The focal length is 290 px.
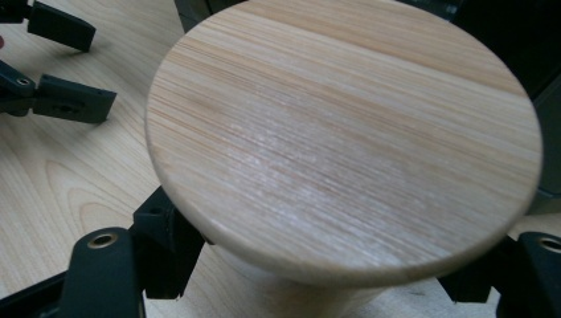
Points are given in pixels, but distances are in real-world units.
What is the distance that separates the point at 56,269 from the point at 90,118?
89 mm

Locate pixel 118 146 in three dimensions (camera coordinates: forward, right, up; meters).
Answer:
(0.178, -0.101, 0.008)

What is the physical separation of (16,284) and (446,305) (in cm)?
20.4

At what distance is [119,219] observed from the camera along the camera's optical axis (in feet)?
0.495

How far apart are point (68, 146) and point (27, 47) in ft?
0.467

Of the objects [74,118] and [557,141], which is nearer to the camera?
[557,141]

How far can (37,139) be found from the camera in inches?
7.20

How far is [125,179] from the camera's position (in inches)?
6.46

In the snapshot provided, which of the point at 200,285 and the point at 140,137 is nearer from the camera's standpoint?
the point at 200,285

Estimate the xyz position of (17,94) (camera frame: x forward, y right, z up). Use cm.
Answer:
(14.4, -13.2, 3.2)

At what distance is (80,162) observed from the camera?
172 mm

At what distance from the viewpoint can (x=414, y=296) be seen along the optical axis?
0.141 metres

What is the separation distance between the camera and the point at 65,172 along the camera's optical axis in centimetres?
16.8

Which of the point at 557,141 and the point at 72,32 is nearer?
the point at 557,141

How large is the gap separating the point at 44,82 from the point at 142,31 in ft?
0.438

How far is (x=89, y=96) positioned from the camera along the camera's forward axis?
0.545ft

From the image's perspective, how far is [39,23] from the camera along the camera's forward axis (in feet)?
0.697
